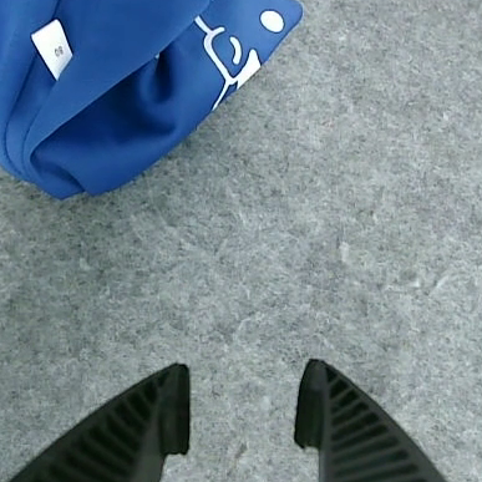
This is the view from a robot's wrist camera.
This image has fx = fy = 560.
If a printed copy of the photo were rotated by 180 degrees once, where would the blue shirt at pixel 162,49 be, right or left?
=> right
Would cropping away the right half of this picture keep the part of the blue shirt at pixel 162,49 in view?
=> yes
